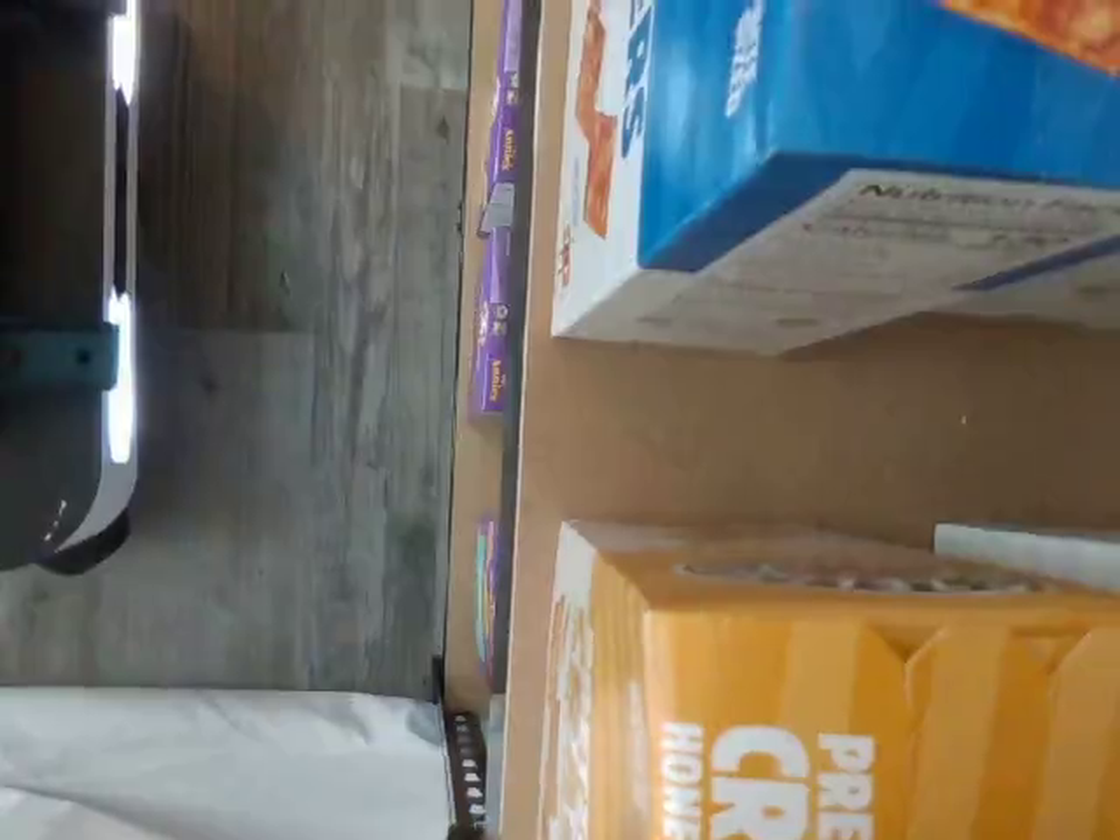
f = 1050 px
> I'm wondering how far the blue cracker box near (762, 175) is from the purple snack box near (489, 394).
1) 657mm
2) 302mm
1) 657mm
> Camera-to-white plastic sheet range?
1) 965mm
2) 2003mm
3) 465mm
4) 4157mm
1) 965mm
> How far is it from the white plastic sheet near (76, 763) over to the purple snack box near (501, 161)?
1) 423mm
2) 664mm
2) 664mm
